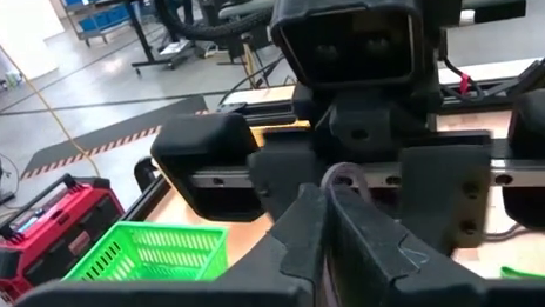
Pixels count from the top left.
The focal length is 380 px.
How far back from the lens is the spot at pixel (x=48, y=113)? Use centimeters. 409.6 centimeters or so.
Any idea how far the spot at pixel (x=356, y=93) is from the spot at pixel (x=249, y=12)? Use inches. Around 35.6 inches, point to point.
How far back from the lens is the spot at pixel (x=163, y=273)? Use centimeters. It's 44.0 centimeters away.
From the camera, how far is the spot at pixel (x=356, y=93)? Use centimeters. 14.8 centimeters, roughly.
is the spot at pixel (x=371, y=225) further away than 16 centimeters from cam Nope
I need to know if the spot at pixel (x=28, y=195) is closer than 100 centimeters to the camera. Nope
